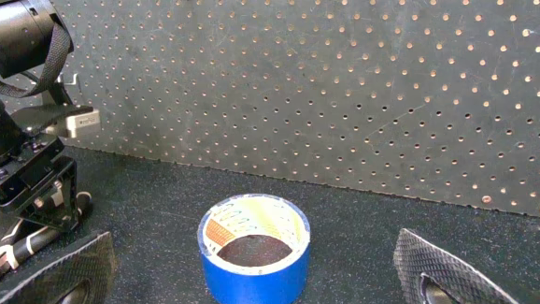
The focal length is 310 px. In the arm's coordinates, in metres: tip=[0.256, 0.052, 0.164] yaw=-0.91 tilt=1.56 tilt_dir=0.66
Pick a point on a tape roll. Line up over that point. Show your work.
Tape roll: at (256, 250)
Going straight down, the gripper lands: below the image
Offset right in the image ≈ -0.005 m
Offset up in the image ≈ 0.138 m
Image right, in the arm's axes = (cos(yaw), sin(yaw)) = (cos(-0.91), sin(-0.91)) = (0.614, -0.790)
Image up, in the arm's axes = (-sin(yaw), cos(yaw)) = (0.790, 0.614)
Move = offset right · image right + offset up · image up = -0.005 · (0.614, -0.790) + 0.138 · (0.790, 0.614) = (0.106, 0.089) m
New position = tip + move = (0.256, 0.052) + (0.106, 0.089) = (0.362, 0.141) m
Length of the move = √(0.106² + 0.089²) = 0.138 m
Already lined up (within 0.02 m)? 0.138 ≥ 0.02, so no
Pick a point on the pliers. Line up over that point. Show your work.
Pliers: at (9, 250)
Going straight down, the gripper lands: below the image
Offset right in the image ≈ -0.238 m
Offset up in the image ≈ 0.124 m
Image right, in the arm's axes = (cos(yaw), sin(yaw)) = (cos(-0.91), sin(-0.91)) = (0.614, -0.790)
Image up, in the arm's axes = (-sin(yaw), cos(yaw)) = (0.790, 0.614)
Move = offset right · image right + offset up · image up = -0.238 · (0.614, -0.790) + 0.124 · (0.790, 0.614) = (-0.048, 0.264) m
New position = tip + move = (0.256, 0.052) + (-0.048, 0.264) = (0.208, 0.316) m
Length of the move = √((-0.048)² + 0.264²) = 0.268 m
Already lined up (within 0.02 m)? 0.268 ≥ 0.02, so no
